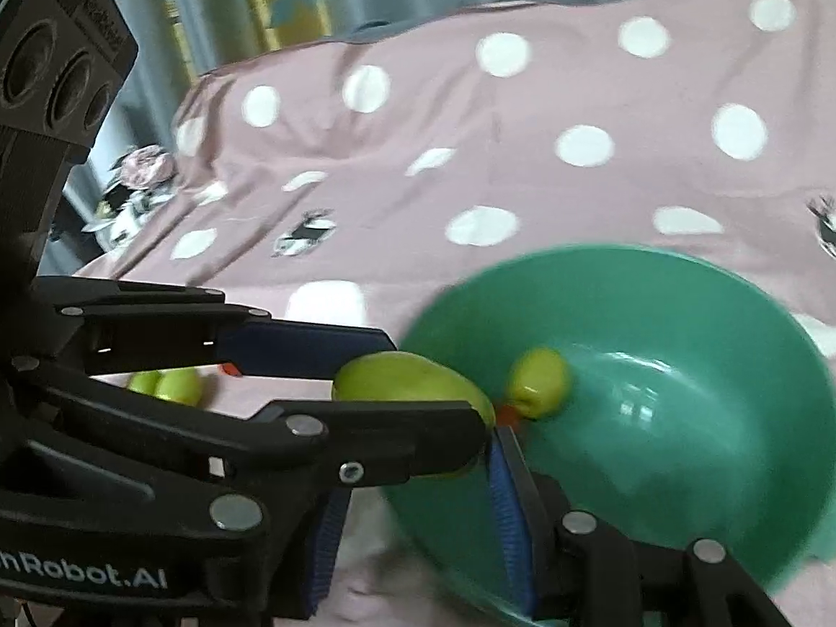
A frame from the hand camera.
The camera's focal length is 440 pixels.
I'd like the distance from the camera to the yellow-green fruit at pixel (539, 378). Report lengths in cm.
23.5
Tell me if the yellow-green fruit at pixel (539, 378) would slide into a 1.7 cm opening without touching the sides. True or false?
false
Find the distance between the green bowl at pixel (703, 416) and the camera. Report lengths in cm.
21.2
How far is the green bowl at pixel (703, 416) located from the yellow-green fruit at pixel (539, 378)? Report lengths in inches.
4.0
